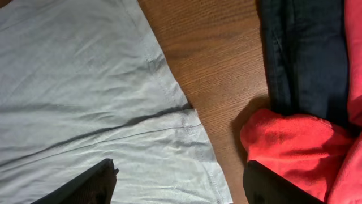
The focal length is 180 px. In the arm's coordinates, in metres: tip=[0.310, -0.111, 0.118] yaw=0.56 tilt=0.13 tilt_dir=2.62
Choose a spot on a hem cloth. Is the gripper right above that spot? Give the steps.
Hem cloth: pixel (85, 85)
Spot straight below the gripper: (186, 98)
Offset right in the image ~ -0.121 m
Offset up in the image ~ 0.013 m
Image right, in the arm's axes = (cos(yaw), sin(yaw)) = (cos(0.56), sin(0.56)) = (0.847, 0.531)
Image up, in the arm's axes = (-sin(yaw), cos(yaw)) = (-0.531, 0.847)
Move = offset right * image right + offset up * image up = -0.121 * (0.847, 0.531) + 0.013 * (-0.531, 0.847) = (-0.109, -0.053) m
New position = tip + move = (0.310, -0.111) + (-0.109, -0.053) = (0.201, -0.164) m
Length of the move = sqrt((-0.109)**2 + (-0.053)**2) = 0.121 m
Lined up (within 0.02 m)? 0.121 >= 0.02, so no
